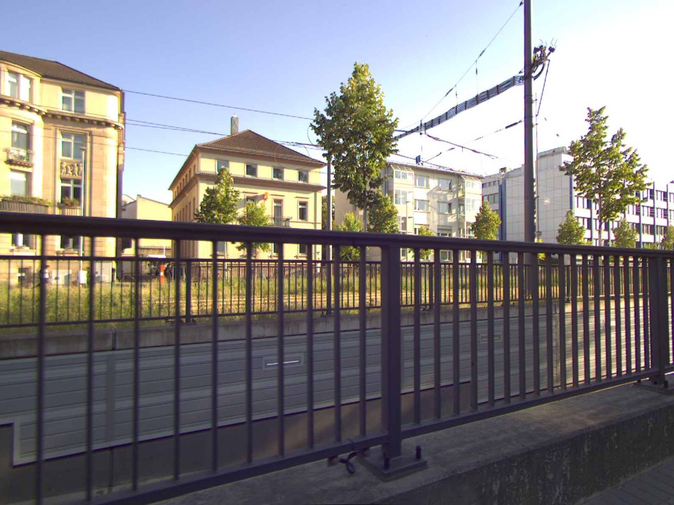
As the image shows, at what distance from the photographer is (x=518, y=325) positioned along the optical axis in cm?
993

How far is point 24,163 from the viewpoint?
109 ft

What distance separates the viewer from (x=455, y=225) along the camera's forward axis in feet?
181

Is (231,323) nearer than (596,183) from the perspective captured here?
Yes

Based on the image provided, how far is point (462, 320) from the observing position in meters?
9.06

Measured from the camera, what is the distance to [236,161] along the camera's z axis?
1641 inches

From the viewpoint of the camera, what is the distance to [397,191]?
5084cm

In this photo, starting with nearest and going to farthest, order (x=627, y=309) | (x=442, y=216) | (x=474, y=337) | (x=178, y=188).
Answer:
(x=627, y=309)
(x=474, y=337)
(x=178, y=188)
(x=442, y=216)

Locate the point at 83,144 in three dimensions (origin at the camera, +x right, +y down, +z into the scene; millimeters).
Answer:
(-21367, -8792, 35812)

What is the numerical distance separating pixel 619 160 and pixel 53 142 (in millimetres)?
39323

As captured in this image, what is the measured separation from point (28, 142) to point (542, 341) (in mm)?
38922

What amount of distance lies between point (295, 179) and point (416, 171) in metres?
16.8

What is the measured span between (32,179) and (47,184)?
1141 millimetres

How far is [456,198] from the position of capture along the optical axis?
55.4 m

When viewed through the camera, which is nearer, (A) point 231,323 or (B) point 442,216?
(A) point 231,323

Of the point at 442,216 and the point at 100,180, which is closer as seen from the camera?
the point at 100,180

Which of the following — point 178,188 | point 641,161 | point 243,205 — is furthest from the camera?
point 178,188

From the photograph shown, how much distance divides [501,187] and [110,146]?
6609 cm

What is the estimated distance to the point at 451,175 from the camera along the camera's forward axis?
55.1 meters

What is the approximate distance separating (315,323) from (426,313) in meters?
2.55

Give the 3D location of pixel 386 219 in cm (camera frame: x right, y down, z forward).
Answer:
(315, -198, 2603)

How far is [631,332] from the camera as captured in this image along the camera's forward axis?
9.76ft

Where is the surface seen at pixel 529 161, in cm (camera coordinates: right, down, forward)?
(597, -272, 1267)
